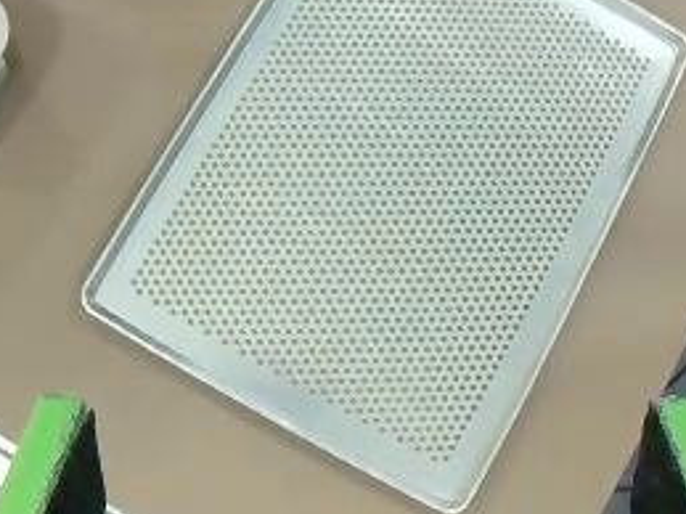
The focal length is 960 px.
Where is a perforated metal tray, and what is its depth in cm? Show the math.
Pixel: (358, 239)
Edge pixels: (213, 75), (578, 284)
Span in pixels = sqrt((578 - 213)^2 + (284 - 75)^2) = 421 px
Physical span ≈ 30.7 cm
Distance = focal length * physical span / span in pixels = 960 * 30.7 / 421 = 70.0 cm
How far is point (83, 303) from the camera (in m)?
0.637
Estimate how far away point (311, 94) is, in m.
0.696
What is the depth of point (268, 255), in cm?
66.8
